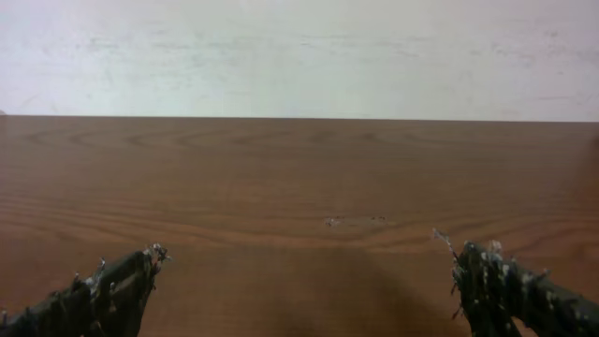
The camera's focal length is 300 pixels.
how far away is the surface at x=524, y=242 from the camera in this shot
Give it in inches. Depth: 12.8 inches.
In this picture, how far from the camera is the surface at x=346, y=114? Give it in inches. About 23.8 inches from the camera.
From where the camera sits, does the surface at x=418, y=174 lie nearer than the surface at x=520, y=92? Yes
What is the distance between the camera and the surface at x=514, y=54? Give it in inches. I'd say 20.9 inches.
